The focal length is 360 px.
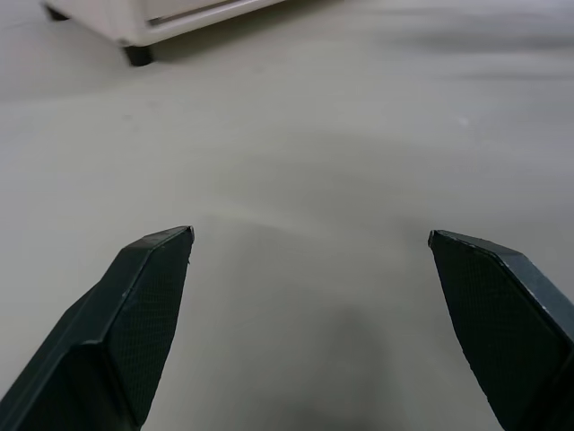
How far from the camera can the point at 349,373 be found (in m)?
0.089

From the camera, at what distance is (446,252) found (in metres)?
0.093

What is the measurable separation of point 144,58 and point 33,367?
0.251 m

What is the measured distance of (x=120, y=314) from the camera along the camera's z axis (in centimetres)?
6.0

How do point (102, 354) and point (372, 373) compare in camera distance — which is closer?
point (102, 354)

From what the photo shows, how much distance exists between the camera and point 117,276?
0.067 m

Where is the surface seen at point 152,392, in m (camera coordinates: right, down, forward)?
(-0.027, 0.035, 0.070)

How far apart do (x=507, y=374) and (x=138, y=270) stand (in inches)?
2.88

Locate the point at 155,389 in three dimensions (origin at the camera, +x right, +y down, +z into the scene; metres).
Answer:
(-0.027, 0.035, 0.072)

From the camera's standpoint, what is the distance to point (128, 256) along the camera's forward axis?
0.072 meters

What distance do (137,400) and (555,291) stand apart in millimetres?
80

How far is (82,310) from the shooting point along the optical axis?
61 millimetres

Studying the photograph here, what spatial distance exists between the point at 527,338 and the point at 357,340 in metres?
0.042

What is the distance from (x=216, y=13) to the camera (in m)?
0.254

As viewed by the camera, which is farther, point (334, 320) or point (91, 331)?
point (334, 320)

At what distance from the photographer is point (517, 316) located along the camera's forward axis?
2.56 inches

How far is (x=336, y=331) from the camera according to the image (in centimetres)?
9.7

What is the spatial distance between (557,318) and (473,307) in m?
0.020

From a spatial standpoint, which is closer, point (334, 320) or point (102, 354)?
point (102, 354)

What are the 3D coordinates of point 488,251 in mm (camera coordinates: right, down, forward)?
(44, 8, 76)
